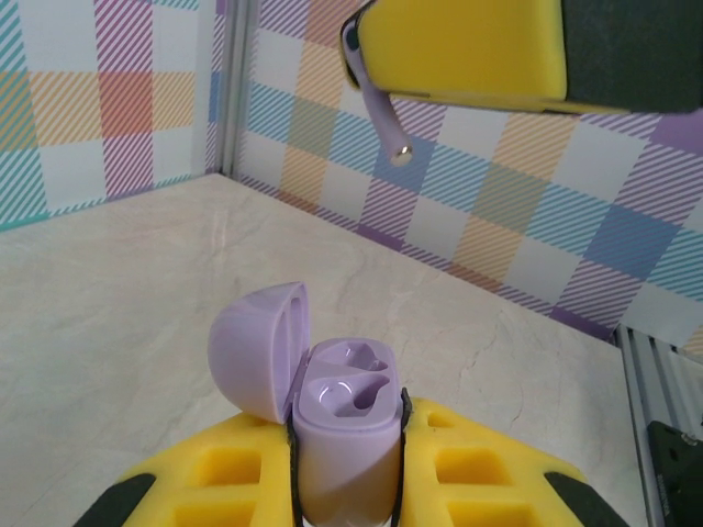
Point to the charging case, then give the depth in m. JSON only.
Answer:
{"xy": [343, 433], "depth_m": 0.068}

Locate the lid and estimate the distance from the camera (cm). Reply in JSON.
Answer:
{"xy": [257, 346], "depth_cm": 7.0}

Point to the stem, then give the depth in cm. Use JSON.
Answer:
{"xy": [378, 110], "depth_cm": 9.7}

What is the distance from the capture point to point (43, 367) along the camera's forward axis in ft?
1.148

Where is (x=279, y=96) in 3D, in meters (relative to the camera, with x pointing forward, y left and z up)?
(0.764, 0.117, 0.300)

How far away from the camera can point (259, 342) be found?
0.070 m

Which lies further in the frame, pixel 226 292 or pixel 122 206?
pixel 122 206

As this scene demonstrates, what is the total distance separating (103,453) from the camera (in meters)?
0.300

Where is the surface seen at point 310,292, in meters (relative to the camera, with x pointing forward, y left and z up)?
(0.530, 0.043, -0.034)

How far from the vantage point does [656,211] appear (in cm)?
57.3

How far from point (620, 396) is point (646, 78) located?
0.519 meters

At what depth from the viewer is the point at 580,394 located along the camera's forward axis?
0.477m

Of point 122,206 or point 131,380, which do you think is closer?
point 131,380

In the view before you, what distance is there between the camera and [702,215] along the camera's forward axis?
0.553m

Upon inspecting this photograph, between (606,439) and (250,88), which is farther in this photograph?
(250,88)

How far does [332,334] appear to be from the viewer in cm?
47.1

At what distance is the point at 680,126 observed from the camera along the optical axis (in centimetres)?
53.1

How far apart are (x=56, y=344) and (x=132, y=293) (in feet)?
0.306

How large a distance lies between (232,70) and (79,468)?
2.178 ft

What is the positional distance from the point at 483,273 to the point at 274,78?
0.495 m
